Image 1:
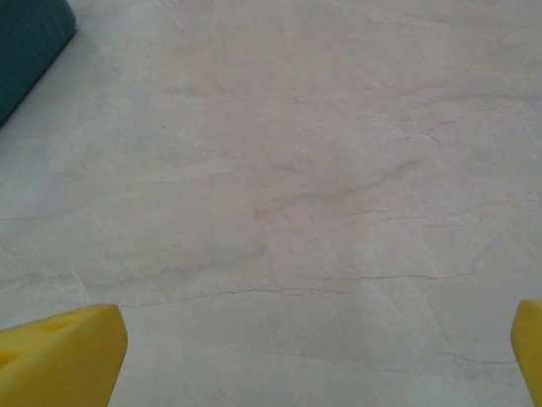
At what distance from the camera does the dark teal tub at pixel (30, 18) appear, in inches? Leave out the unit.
12.1
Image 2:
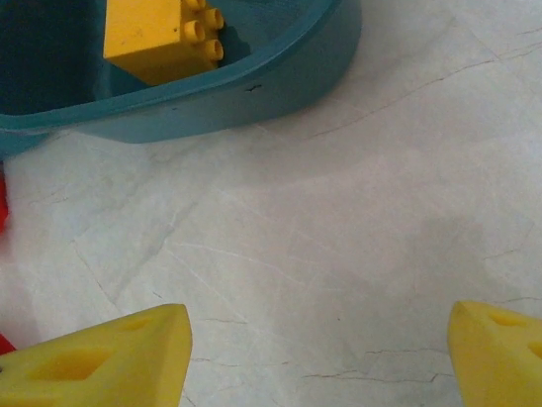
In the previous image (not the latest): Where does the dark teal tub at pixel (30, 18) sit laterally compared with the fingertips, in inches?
9.0 left
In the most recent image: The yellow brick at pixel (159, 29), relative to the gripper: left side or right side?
left
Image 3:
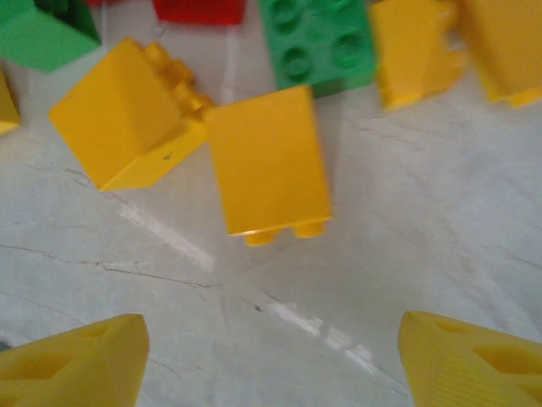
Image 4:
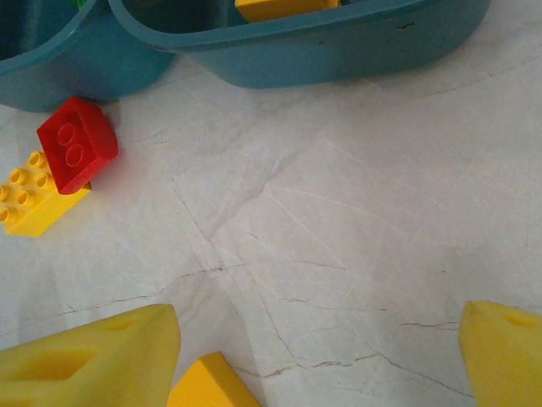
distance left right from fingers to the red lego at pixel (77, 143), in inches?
5.2 left
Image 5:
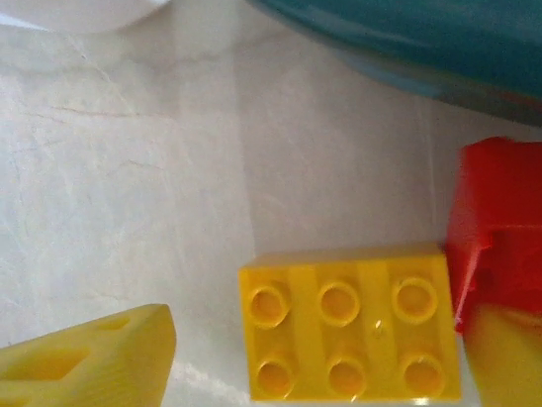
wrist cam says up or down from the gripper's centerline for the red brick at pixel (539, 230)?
up
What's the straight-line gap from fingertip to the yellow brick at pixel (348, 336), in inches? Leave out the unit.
0.4
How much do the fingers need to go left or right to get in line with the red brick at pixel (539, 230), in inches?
1.7 right
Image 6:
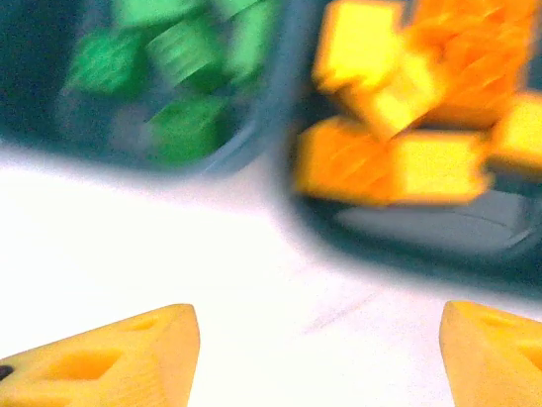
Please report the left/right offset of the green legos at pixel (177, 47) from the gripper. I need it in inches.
3.0 left
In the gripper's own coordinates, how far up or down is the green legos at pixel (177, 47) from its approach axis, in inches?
1.7 up
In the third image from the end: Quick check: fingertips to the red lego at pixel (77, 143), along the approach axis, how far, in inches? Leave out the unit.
5.2
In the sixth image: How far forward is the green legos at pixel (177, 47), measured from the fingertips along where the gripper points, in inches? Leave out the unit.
6.1
